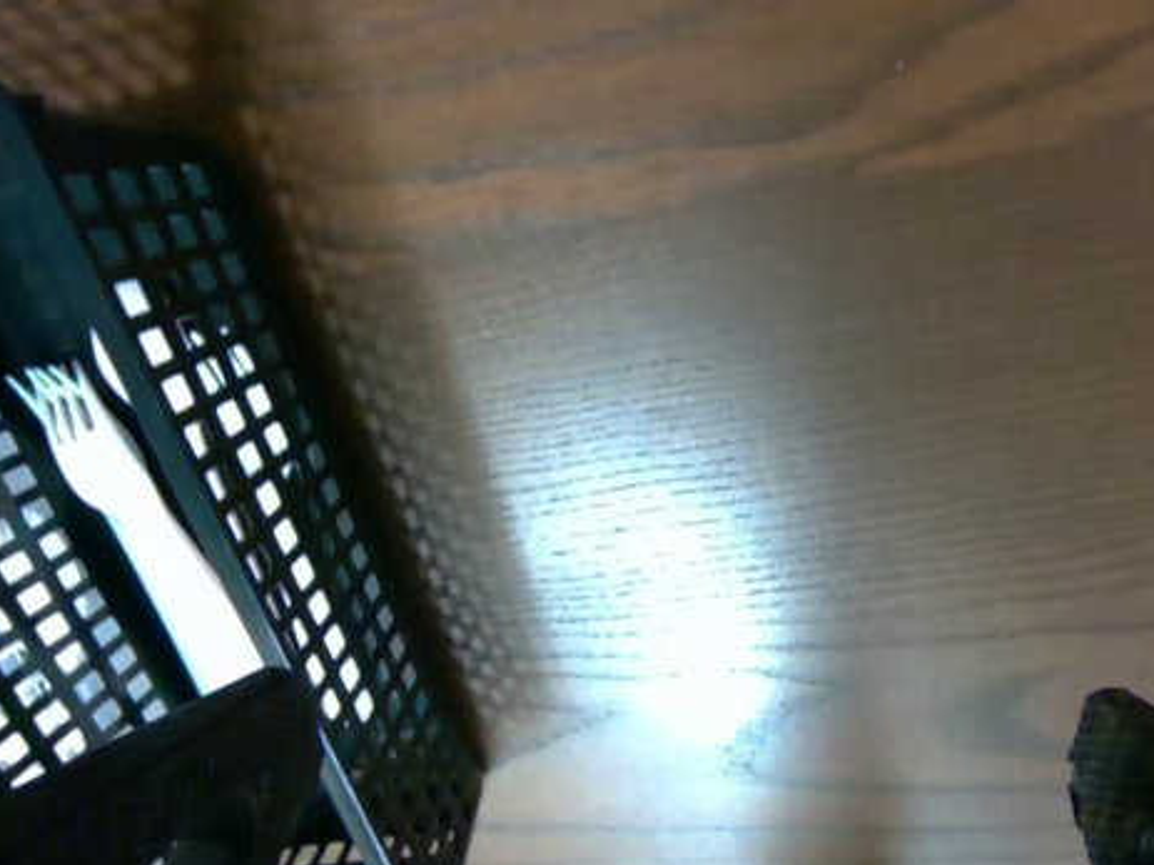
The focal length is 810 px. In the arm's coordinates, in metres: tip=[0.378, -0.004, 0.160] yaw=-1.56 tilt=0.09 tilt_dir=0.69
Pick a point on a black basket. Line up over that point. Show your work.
Black basket: at (78, 233)
Where the gripper would land: (722, 364)
Error right in the image ≈ -0.136 m
Error up in the image ≈ 0.047 m
Image right, in the arm's axes = (cos(yaw), sin(yaw)) = (cos(-1.56), sin(-1.56)) = (0.011, -1.000)
Image up, in the arm's axes = (-sin(yaw), cos(yaw)) = (1.000, 0.011)
Move = error right × image right + error up × image up = -0.136 × (0.011, -1.000) + 0.047 × (1.000, 0.011) = (0.046, 0.137) m
Goal = tip + move = (0.378, -0.004) + (0.046, 0.137) = (0.424, 0.133) m
Length of the move = √(0.046² + 0.137²) = 0.145 m
Lined up before the move (within 0.02 m)? 0.145 ≥ 0.02, so no
